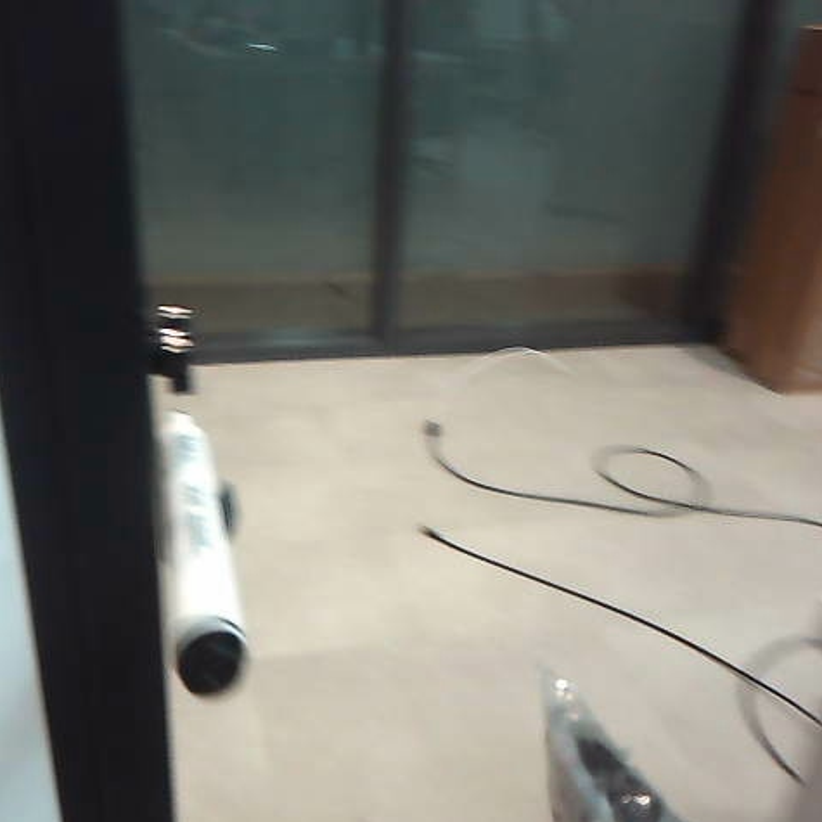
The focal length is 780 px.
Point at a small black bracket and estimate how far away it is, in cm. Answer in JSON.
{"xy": [173, 340], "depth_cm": 19.2}
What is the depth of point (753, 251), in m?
2.29
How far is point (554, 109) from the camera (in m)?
2.16
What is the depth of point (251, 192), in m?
2.14
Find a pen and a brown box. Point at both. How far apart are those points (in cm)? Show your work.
Pen: pixel (198, 552), depth: about 19.2 cm
Brown box: pixel (805, 208), depth: about 208.5 cm
Offset across the image: about 145.1 cm
Depth offset = 208.5 - 19.2 = 189.3 cm
Straight-line distance = sqrt(offset across the image^2 + depth offset^2) = sqrt(145.1^2 + 189.3^2) = 238.5 cm
